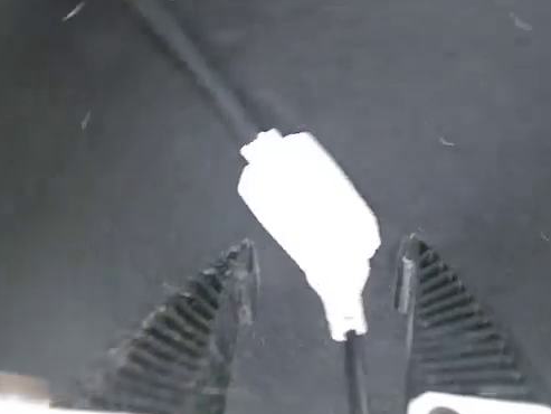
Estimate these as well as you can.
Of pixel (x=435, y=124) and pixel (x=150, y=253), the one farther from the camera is pixel (x=150, y=253).
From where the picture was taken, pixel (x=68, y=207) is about 20 cm away.
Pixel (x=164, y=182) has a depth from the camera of 19 cm.
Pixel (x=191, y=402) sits 9 cm from the camera.
